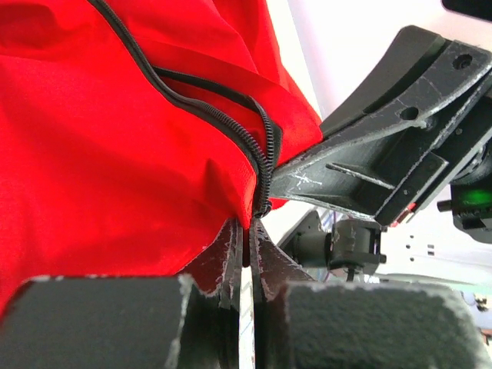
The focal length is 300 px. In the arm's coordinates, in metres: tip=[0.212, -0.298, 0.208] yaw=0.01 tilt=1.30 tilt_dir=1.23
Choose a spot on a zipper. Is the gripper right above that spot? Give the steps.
Zipper: pixel (267, 154)
Going straight down, the gripper lands at: (171, 231)
Gap right in the picture ≈ -0.010 m (measured parallel to the ground, though from here the point appears right of the landing spot)
Gap up in the picture ≈ 0.029 m
Picture right, in the arm's axes = (cos(yaw), sin(yaw)) = (cos(0.01), sin(0.01)) = (1.000, 0.010)
Picture up, in the arm's axes = (-sin(yaw), cos(yaw)) = (-0.010, 1.000)
Move = gap right * picture right + gap up * picture up = -0.010 * (1.000, 0.010) + 0.029 * (-0.010, 1.000) = (-0.010, 0.029) m
Goal = tip + move = (0.212, -0.298) + (-0.010, 0.029) = (0.202, -0.269) m
Length of the move = sqrt((-0.010)^2 + 0.029^2) = 0.031 m
Lined up (within 0.02 m)? 0.031 >= 0.02, so no
